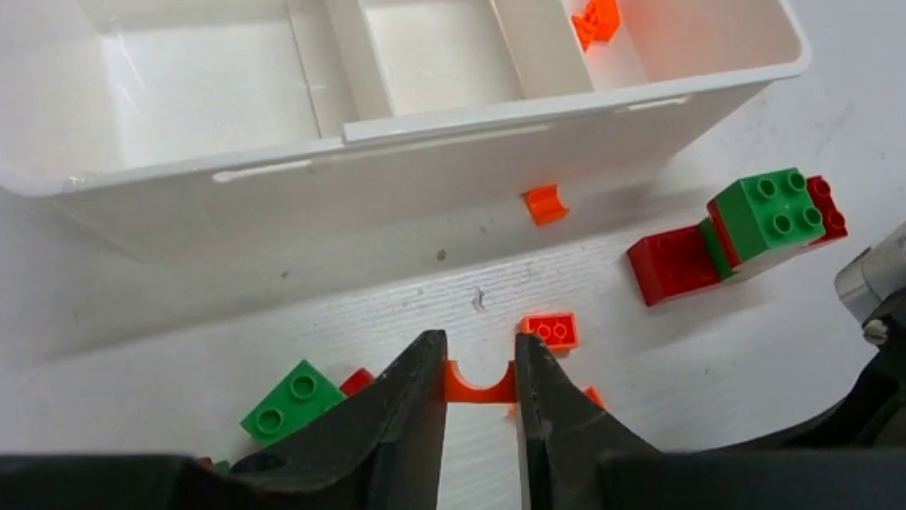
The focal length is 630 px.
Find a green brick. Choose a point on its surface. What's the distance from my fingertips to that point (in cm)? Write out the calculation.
Where the fingertips would meet: pixel (489, 346), depth ~ 14.9 cm
Green brick: pixel (306, 393), depth ~ 22.6 cm
Forward = object depth - fingertip depth = 22.6 - 14.9 = 7.7 cm
Right of the fingertips ~ -6.9 cm
Down from the fingertips ~ 2.5 cm
Straight-line distance = sqrt(forward**2 + right**2 + down**2) = sqrt(7.7**2 + (-6.9)**2 + 2.5**2) = 10.6 cm
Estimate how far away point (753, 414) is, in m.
0.312
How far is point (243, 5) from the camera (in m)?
0.303
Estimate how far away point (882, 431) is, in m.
0.190
